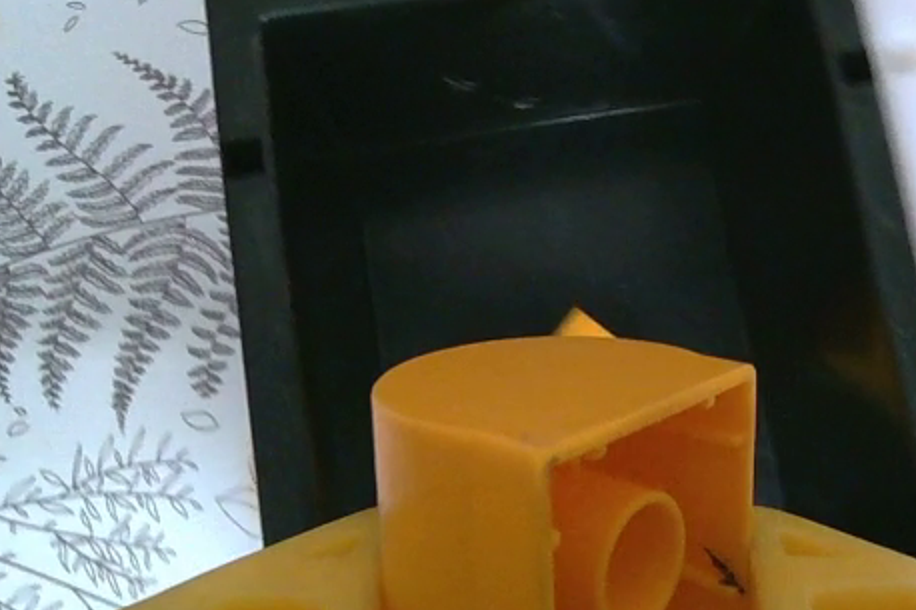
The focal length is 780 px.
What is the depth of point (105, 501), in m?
0.20
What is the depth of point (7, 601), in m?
0.19
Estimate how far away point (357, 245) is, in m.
0.20
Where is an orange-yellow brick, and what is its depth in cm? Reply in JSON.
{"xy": [567, 521], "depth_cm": 6.8}
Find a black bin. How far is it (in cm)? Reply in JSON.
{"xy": [307, 181], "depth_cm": 15.7}
